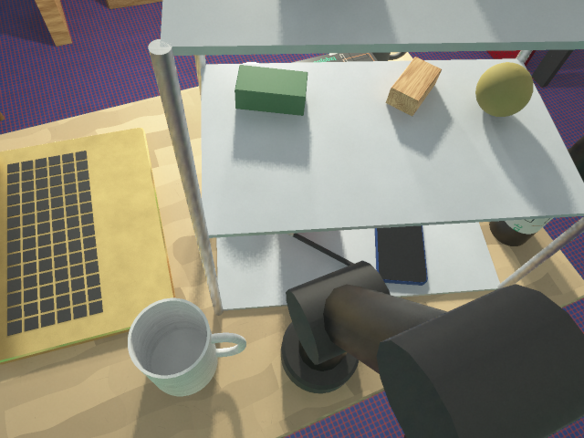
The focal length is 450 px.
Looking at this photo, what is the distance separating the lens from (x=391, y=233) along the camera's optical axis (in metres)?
0.655

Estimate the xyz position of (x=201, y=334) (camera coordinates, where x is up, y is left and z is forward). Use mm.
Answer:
(-146, 115, 574)

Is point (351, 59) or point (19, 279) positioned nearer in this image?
point (19, 279)

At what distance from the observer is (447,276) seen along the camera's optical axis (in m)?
0.636

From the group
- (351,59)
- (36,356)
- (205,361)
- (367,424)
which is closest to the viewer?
(205,361)

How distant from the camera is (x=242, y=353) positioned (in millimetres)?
570

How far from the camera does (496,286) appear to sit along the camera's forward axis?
634 mm

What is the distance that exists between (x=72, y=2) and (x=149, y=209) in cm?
204.0

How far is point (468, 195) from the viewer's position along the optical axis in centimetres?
45.3

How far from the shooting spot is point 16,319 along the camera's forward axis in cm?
56.0

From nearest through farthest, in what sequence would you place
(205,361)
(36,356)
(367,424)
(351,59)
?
(205,361), (36,356), (351,59), (367,424)

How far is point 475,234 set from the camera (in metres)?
0.674

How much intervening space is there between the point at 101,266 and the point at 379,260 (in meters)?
0.374

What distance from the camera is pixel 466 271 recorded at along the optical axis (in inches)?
25.28

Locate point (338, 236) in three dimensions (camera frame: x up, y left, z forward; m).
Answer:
(-0.026, -0.068, 0.656)

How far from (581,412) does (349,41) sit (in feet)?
0.707

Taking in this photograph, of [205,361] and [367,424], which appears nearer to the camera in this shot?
[205,361]

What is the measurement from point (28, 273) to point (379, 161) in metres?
0.466

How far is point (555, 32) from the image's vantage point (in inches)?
10.23

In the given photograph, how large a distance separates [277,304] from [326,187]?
0.216m

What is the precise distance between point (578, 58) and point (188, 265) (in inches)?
94.20

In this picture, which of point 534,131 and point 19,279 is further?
point 19,279

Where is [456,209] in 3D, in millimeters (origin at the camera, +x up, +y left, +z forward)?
(9, -161, 444)
